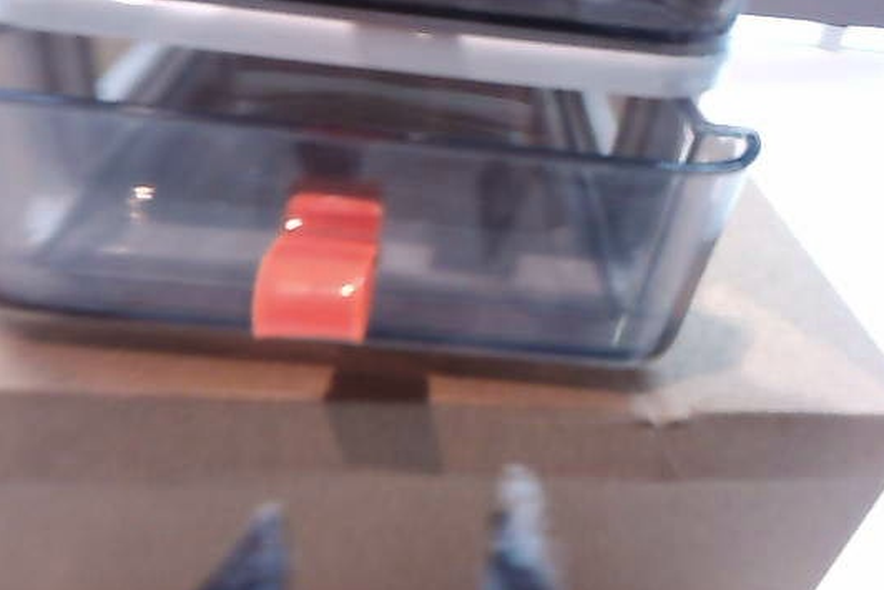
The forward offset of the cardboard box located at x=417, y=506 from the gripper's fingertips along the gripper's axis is 0.04 metres.
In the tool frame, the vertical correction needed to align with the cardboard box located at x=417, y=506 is 0.04 metres down.
